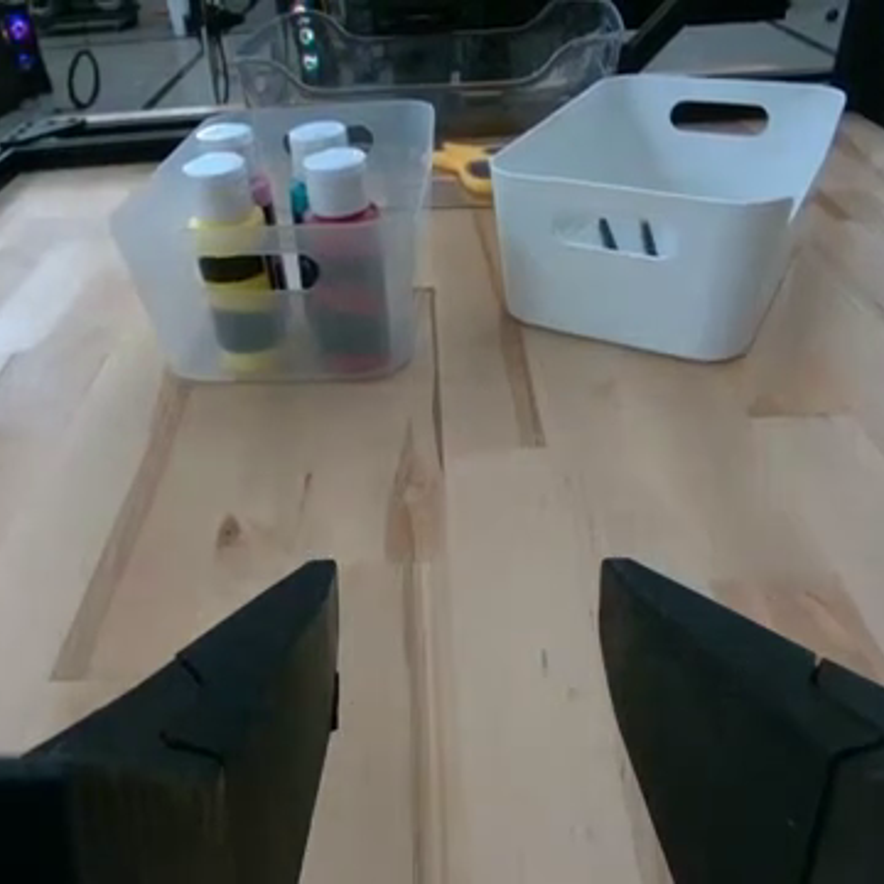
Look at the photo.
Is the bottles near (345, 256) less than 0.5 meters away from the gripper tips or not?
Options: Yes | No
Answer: Yes
